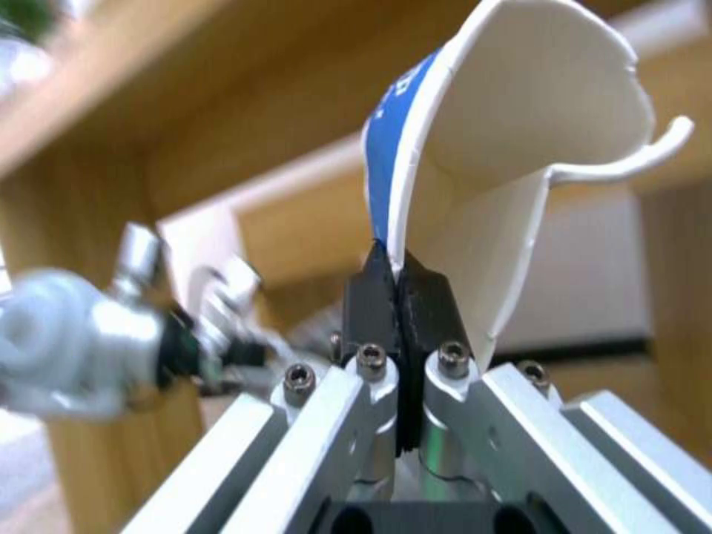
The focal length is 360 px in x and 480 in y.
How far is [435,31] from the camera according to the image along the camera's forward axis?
1.800 ft

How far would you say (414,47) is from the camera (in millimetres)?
567

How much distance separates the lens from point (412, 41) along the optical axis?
566 mm

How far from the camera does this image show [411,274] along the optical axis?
12.6 cm

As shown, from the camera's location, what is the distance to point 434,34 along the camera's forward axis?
1.808 feet

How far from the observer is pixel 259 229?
0.55 meters

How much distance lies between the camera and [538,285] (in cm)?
96.6

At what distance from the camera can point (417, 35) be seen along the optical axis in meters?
0.56
